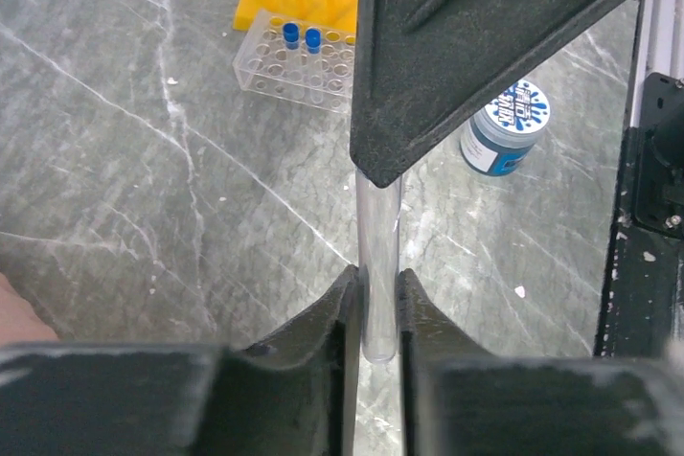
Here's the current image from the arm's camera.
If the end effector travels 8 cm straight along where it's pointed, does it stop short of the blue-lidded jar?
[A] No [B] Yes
[B]
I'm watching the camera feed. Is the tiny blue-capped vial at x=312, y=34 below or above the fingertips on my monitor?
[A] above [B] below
[A]
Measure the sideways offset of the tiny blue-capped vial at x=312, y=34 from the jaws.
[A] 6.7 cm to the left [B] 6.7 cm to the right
[A]
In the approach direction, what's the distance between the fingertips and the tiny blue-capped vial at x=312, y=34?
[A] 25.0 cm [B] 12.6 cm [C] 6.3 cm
[A]
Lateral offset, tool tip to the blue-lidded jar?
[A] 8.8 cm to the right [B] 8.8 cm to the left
[A]
